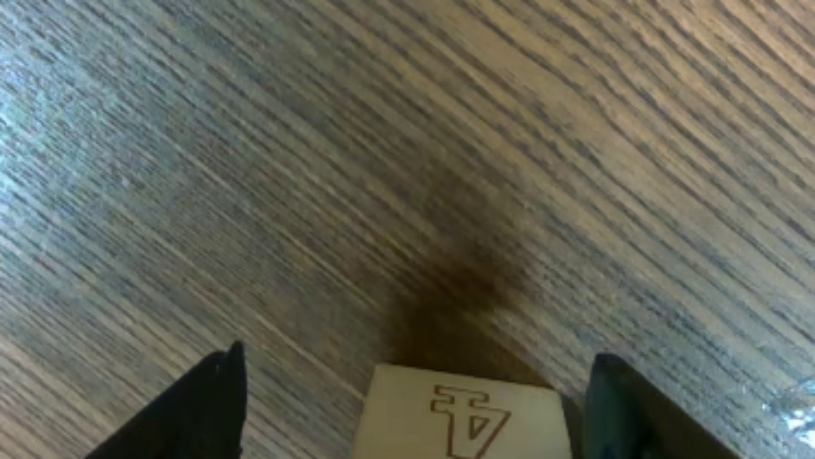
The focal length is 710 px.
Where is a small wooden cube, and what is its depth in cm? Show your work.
Pixel: (462, 449)
Edge pixels: (355, 443), (569, 443)
Apparent size = 569 − 355 = 214 px
Real size ≈ 3.0 cm
Depth = focal length × real size ÷ apparent size = 710 × 3.0 ÷ 214 = 10.0 cm
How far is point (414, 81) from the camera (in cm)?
11.1
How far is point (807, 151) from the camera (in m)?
0.107
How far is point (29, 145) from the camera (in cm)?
11.9
